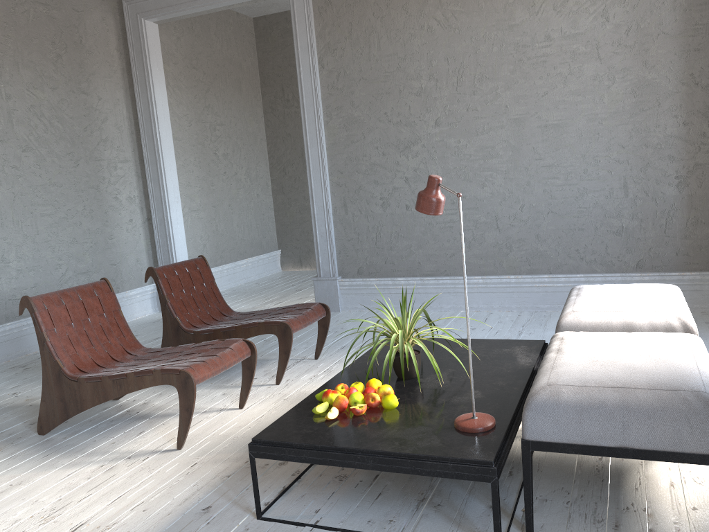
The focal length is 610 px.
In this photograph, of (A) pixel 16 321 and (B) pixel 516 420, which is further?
(A) pixel 16 321

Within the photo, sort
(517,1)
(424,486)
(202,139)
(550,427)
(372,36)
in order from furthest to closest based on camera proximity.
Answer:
(202,139) → (372,36) → (517,1) → (424,486) → (550,427)

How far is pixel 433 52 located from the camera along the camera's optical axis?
4.78 metres

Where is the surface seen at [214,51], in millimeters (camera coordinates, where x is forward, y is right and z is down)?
(7135, -1931, -2493)

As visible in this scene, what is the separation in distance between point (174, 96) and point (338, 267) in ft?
9.08

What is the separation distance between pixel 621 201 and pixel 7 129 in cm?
466

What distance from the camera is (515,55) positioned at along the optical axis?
15.0ft

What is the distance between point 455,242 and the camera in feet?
16.3

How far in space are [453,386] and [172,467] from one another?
124 centimetres

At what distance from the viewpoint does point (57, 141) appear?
5119 millimetres

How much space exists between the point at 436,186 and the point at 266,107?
21.4 ft

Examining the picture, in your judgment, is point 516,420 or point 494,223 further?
point 494,223

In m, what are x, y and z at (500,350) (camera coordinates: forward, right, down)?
(2.85, 0.56, 0.39)

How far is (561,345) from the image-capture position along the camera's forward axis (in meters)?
2.28

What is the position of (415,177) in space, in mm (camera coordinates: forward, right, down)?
(5000, 278, -720)

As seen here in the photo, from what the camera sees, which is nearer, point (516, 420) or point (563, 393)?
point (563, 393)

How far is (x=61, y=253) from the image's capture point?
5131mm

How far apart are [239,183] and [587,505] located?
20.5 feet

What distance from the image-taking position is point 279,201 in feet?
26.8

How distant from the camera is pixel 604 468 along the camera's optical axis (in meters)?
2.27

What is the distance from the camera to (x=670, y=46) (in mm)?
4188

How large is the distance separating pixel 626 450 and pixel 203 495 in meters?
1.53

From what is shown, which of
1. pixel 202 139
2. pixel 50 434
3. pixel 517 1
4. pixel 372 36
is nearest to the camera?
pixel 50 434
